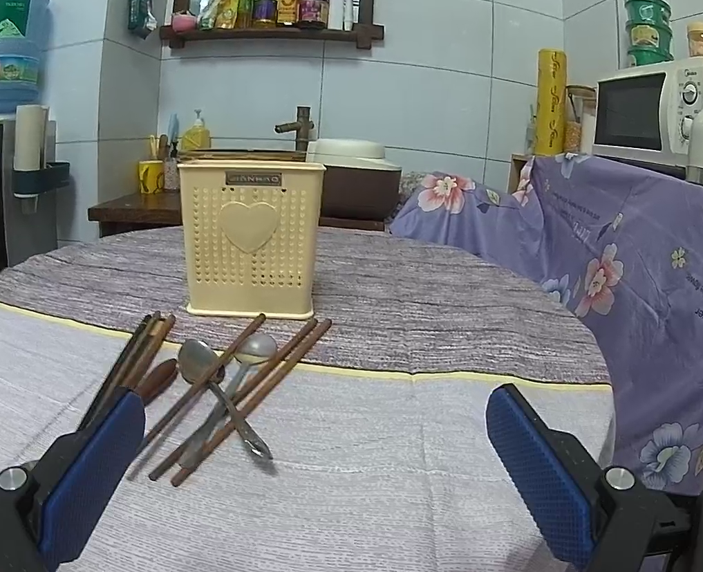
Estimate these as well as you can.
(1) How far is the spot at pixel (388, 279) from where the picture was taken? A rough figure will do.
Solution: 23 inches
(2) How far is the spot at pixel (236, 317) from where the picture was taken? A rough figure will do.
Solution: 17 inches
(3) How far is the spot at pixel (545, 159) from where the picture was taken? A rough figure will do.
Solution: 45 inches
(4) How far is the spot at pixel (117, 200) from where the picture was taken? A rough figure will do.
Solution: 43 inches
(5) How far is the spot at pixel (511, 144) from where the picture was taken? A rough figure will do.
Solution: 55 inches
(6) How far is the spot at pixel (493, 155) from where the picture was taken? A rough figure will do.
Solution: 55 inches
